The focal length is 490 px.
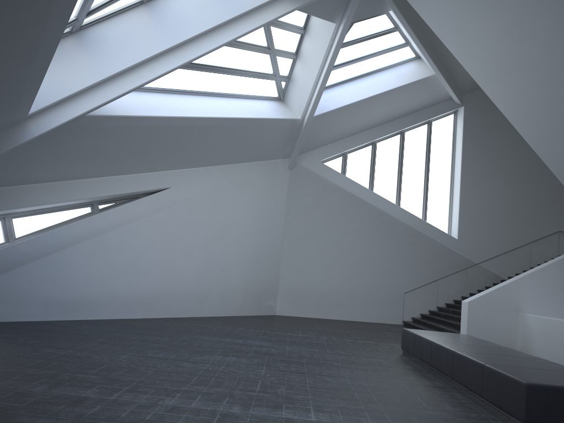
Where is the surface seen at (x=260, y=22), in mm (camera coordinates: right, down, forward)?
(-494, -4404, 11370)

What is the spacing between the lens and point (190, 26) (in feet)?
34.4

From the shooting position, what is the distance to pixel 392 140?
21.0 metres

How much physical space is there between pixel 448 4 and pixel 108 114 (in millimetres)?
8292

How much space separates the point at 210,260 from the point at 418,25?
10246 millimetres

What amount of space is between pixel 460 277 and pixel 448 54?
9026 mm

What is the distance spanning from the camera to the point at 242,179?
16490mm

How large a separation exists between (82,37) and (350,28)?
9.47 m

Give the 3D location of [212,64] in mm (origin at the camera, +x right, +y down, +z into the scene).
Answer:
(-1935, -4091, 13562)

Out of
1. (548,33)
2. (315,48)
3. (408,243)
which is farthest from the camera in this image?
(408,243)

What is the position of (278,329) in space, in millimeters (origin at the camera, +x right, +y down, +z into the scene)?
(-84, 3262, 13551)

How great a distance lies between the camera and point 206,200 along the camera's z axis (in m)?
15.0

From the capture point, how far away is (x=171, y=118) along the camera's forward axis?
485 inches

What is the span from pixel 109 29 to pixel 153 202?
491cm

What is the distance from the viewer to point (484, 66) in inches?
500

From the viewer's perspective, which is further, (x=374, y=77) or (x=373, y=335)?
(x=374, y=77)

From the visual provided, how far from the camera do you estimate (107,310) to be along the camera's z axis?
12.0 metres

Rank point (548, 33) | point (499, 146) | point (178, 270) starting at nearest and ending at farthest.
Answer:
1. point (548, 33)
2. point (178, 270)
3. point (499, 146)

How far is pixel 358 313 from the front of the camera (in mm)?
19136

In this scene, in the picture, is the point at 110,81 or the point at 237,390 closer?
the point at 237,390

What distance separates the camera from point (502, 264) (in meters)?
21.1

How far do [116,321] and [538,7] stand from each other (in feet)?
36.4

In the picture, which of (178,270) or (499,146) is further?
(499,146)
